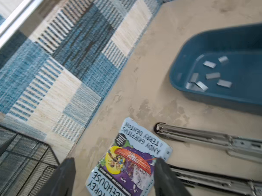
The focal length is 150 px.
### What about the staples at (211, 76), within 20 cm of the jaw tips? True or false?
False.

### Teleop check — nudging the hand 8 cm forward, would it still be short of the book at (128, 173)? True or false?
True.

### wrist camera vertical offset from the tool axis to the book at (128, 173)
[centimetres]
23.1 down

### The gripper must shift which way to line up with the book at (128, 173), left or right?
right

